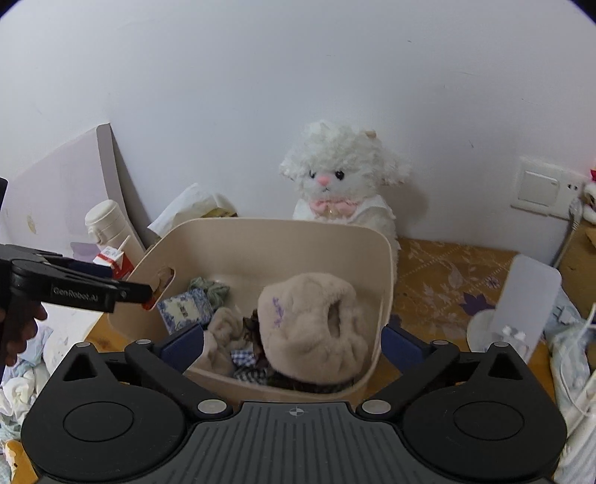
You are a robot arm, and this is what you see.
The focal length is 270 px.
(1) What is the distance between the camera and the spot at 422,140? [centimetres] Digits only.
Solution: 33
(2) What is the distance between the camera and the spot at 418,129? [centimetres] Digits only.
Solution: 32
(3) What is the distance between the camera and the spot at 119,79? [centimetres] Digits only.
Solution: 38
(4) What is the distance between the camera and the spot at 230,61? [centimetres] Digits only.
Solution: 32
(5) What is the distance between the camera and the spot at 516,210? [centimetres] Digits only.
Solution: 33
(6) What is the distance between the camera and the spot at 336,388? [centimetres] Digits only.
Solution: 21
